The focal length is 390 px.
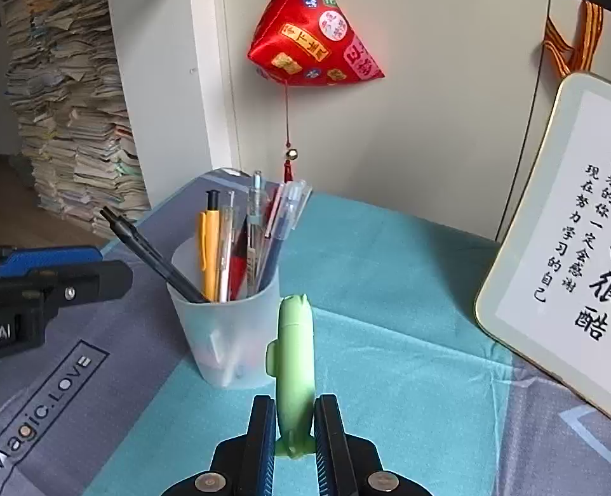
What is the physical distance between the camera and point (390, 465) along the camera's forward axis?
223mm

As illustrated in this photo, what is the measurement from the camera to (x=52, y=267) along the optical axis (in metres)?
0.14

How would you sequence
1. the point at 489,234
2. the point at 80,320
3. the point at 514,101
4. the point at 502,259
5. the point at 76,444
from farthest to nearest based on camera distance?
the point at 489,234, the point at 514,101, the point at 80,320, the point at 502,259, the point at 76,444

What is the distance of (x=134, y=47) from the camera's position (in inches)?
26.25

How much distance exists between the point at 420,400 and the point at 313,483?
0.329ft

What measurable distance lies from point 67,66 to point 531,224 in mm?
1222

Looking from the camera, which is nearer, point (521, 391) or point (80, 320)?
point (521, 391)

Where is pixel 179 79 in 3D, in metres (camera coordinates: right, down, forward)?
(-0.233, -0.328, 0.671)

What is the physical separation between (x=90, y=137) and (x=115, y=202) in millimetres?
235

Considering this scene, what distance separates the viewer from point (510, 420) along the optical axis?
24.2cm

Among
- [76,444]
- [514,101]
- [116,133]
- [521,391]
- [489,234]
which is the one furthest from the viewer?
[116,133]

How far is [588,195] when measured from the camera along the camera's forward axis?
0.25 metres

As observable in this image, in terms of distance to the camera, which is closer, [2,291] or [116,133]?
[2,291]

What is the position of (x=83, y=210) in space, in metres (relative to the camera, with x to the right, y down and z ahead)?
(-0.839, -0.168, 1.322)

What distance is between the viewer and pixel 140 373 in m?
0.28

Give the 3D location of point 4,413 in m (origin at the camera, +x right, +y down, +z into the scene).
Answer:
(-0.257, 0.130, 0.236)

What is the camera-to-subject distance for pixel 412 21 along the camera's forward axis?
493mm

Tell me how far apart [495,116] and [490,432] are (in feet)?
1.51

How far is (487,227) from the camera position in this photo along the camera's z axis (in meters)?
0.62

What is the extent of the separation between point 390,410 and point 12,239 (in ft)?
5.75

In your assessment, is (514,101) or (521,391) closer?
(521,391)

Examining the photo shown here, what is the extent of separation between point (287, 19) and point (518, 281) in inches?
16.54

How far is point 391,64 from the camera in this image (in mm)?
549
